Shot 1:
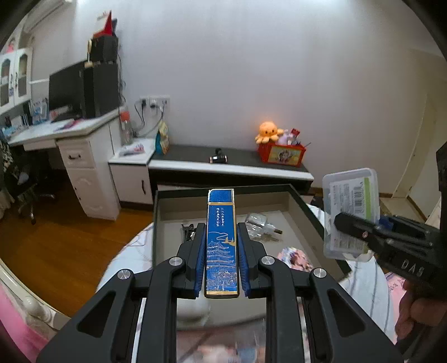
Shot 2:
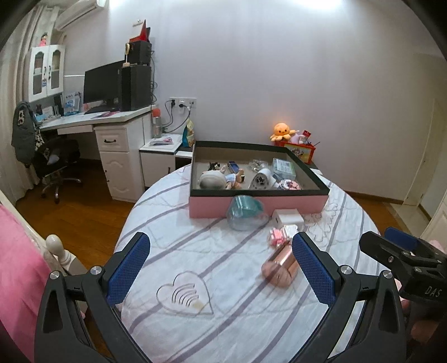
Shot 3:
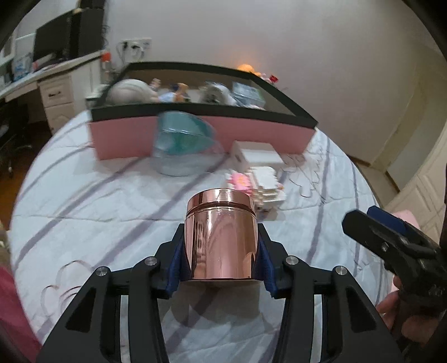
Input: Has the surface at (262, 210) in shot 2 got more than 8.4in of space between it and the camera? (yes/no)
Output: Yes.
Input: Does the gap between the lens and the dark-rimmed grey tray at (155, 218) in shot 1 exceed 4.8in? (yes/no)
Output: Yes.
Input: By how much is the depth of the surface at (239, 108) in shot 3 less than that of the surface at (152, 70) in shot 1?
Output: 32.8in.
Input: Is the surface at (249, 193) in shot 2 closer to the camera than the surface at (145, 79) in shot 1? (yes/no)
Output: Yes.
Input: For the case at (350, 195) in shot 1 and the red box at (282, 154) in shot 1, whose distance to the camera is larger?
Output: The red box.
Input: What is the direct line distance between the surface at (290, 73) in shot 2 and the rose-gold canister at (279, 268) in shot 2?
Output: 59.5in.
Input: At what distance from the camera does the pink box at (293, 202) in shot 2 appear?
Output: 11.9in.
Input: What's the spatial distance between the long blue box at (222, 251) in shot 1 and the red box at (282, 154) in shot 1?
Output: 48.3in.
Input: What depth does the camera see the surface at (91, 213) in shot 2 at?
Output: 44.8in.
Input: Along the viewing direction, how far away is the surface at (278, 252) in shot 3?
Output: 3.3in.
